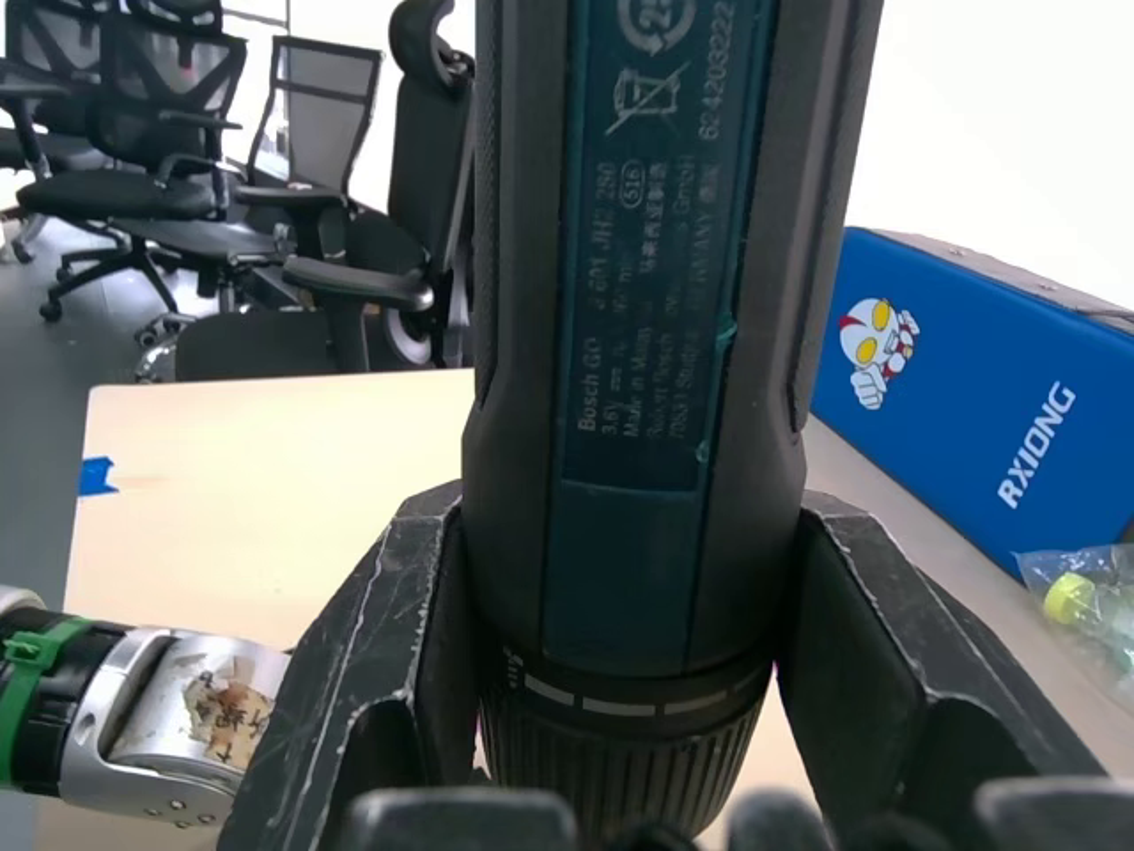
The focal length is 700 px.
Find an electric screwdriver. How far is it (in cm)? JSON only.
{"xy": [667, 142], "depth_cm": 5.6}
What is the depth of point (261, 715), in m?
0.238
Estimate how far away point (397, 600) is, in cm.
6.3
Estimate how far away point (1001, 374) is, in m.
0.532
